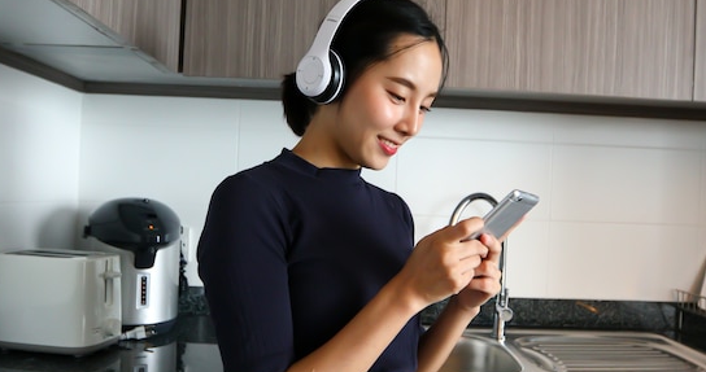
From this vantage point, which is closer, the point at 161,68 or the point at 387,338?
the point at 387,338

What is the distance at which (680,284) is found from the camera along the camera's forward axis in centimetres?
181

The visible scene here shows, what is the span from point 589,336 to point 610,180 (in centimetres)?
41

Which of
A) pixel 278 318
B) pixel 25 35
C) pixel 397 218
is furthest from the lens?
pixel 25 35

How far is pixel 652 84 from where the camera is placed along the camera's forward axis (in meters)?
1.50

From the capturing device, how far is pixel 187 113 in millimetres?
1782

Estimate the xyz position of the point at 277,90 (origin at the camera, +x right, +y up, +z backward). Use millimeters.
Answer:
(-185, 234, -1695)

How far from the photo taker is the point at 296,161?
843mm

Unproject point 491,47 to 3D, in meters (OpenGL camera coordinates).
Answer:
(0.30, 0.30, -1.48)

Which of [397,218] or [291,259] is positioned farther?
[397,218]

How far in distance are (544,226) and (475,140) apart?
0.29 meters

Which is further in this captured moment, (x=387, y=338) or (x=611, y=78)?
(x=611, y=78)

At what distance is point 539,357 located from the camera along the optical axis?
1.51 meters

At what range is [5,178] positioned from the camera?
1463 mm

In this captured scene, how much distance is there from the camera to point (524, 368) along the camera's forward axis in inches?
55.3

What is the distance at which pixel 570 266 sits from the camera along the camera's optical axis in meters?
1.81

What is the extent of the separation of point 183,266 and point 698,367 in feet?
4.00

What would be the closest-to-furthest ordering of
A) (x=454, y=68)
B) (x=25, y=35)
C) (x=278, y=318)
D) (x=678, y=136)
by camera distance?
(x=278, y=318) → (x=25, y=35) → (x=454, y=68) → (x=678, y=136)

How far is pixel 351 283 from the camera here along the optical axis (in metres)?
0.82

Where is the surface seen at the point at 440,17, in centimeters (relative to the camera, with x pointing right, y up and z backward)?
(19, 36, -147)

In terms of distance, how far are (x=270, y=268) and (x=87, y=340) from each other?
81 centimetres

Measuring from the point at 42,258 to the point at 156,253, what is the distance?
0.78ft

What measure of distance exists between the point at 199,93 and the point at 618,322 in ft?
4.05
